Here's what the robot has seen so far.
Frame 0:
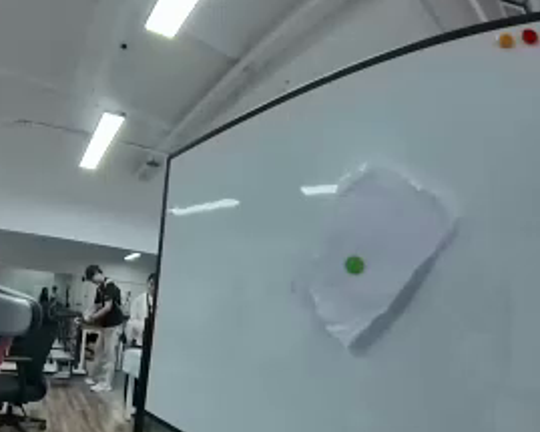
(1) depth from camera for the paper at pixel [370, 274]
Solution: ~23.3 in
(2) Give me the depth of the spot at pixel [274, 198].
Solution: ~30.8 in
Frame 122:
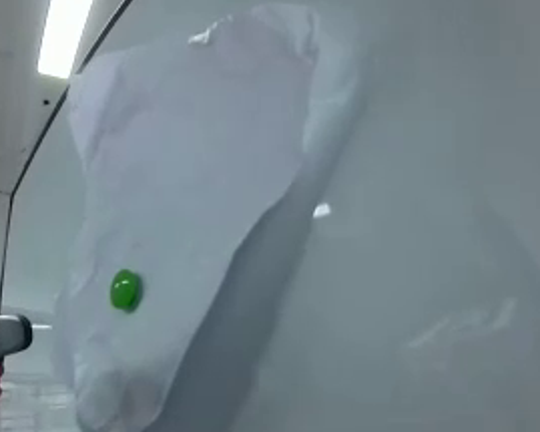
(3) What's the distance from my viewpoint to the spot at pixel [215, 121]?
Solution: ~7.5 in
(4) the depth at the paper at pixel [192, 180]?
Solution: ~7.6 in
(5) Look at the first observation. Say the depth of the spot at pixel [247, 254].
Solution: ~30.6 in
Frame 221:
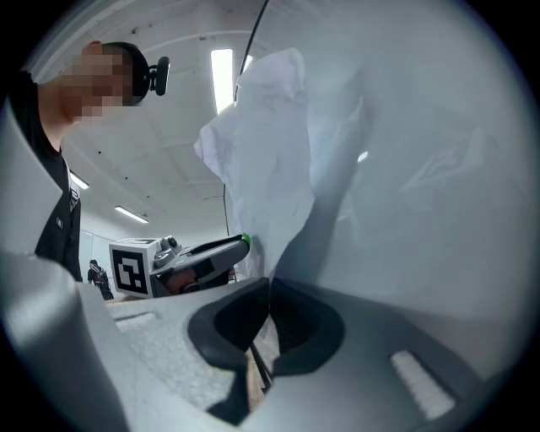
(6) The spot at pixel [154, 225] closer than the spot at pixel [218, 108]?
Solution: no
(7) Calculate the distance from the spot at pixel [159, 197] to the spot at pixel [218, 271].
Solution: ~210.4 in
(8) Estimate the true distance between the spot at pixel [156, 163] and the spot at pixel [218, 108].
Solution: ~108.9 in
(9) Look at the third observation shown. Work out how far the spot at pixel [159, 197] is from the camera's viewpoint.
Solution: ~145.5 in
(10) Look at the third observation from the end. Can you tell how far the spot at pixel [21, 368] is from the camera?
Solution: ~62.1 in
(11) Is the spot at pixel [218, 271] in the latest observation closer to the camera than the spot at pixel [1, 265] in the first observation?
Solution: yes
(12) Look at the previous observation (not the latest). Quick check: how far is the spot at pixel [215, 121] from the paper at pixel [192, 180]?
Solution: ~1.5 in
